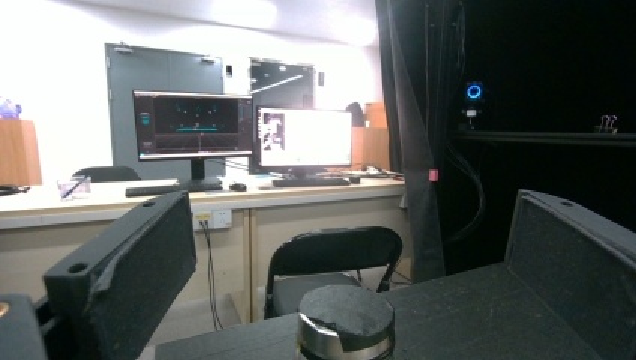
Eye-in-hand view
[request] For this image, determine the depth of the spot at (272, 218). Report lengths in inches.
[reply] 63.6 in from the camera.
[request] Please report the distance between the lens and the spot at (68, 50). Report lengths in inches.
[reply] The camera is 142.4 in from the spot at (68, 50).
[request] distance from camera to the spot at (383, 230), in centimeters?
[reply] Approximately 101.0 cm.
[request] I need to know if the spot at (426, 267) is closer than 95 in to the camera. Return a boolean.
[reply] true
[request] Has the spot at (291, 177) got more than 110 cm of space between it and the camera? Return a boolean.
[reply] true
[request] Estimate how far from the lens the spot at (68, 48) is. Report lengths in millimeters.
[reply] The depth is 3614 mm.
